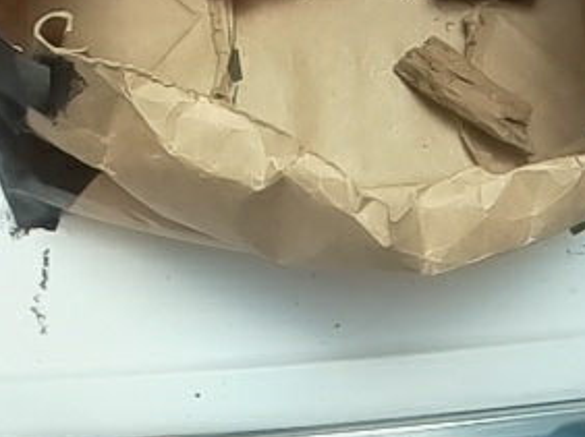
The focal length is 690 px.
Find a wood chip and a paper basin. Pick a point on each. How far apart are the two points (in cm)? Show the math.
Wood chip: pixel (467, 92), depth ≈ 28.4 cm
Paper basin: pixel (303, 183), depth ≈ 18.8 cm
Offset in the image plane ≈ 9.0 cm
Depth offset = 28.4 - 18.8 = 9.6 cm
Total distance = sqrt(offset in the image plane^2 + depth offset^2) = sqrt(9.0^2 + 9.6^2) = 13.2 cm
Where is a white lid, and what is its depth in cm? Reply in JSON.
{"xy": [303, 322], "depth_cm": 29.7}
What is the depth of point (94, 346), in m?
0.30
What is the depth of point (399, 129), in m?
0.30
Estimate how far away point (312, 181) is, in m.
0.19
